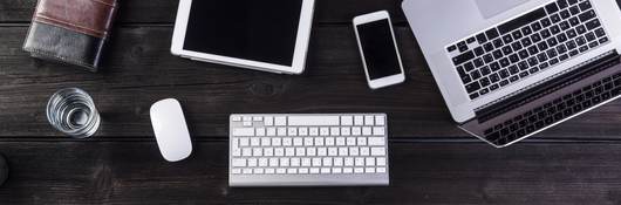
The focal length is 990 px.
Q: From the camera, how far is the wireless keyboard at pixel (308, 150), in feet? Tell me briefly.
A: 5.7 ft or so.
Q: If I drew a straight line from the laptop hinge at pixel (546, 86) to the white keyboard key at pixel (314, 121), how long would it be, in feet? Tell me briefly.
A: Close to 1.4 ft.
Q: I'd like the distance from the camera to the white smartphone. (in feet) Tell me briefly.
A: Close to 5.8 ft.
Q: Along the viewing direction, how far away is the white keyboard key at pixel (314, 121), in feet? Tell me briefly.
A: I'd say 5.7 ft.
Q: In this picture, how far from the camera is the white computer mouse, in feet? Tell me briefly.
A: I'd say 5.7 ft.
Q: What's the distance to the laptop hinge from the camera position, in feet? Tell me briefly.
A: Roughly 5.7 ft from the viewpoint.
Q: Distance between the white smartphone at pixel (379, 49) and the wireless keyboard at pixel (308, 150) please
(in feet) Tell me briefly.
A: Best guess: 0.7 ft.
